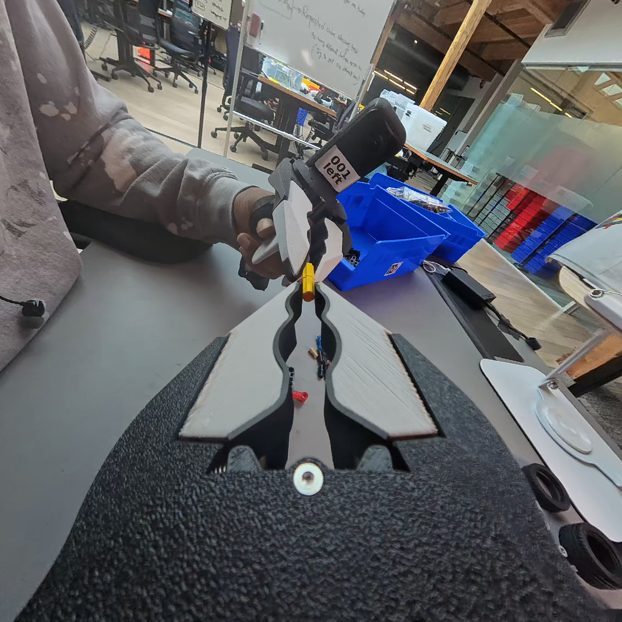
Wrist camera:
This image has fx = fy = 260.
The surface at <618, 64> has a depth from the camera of 325.8 cm.
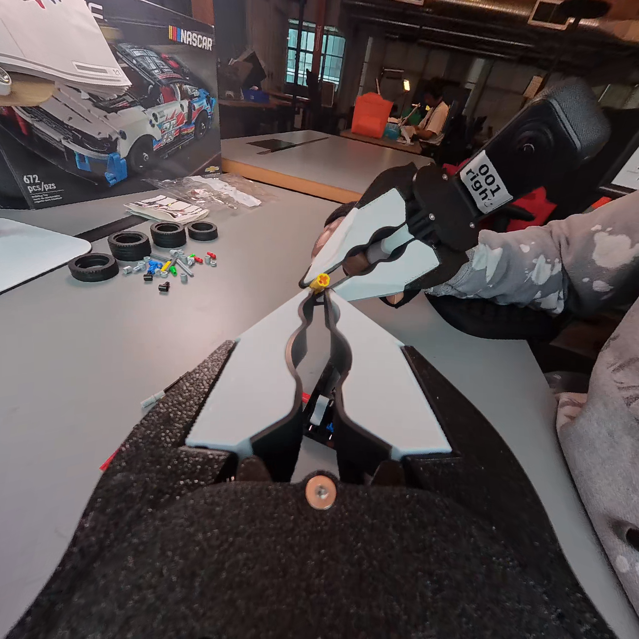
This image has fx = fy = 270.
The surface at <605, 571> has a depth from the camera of 16.8 cm.
